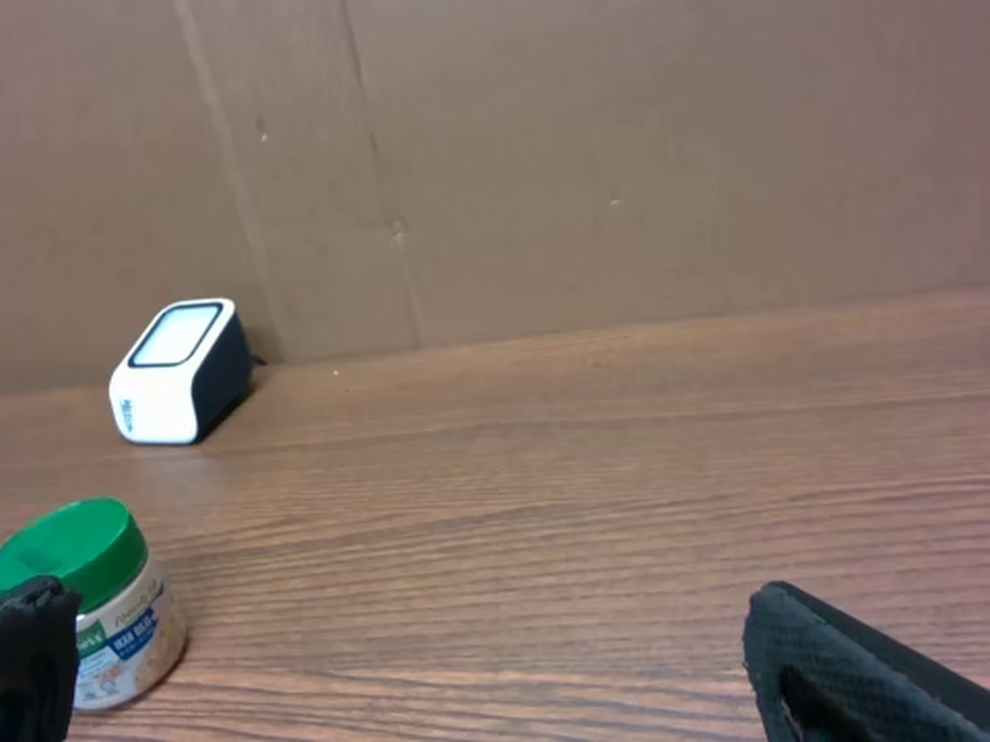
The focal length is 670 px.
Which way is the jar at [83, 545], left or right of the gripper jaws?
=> left
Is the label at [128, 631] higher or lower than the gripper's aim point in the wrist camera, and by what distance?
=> down by 17.5 cm
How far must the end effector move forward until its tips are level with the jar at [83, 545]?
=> 17.7 cm
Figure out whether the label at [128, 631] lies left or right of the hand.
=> left
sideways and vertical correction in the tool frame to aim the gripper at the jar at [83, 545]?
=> left by 16.3 cm, then down by 13.5 cm
